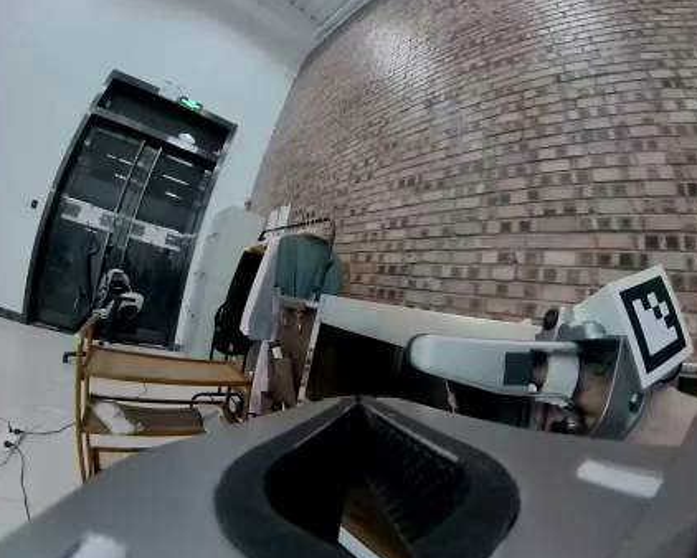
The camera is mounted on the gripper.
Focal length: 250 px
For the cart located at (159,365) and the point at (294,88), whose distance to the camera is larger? The point at (294,88), by depth.
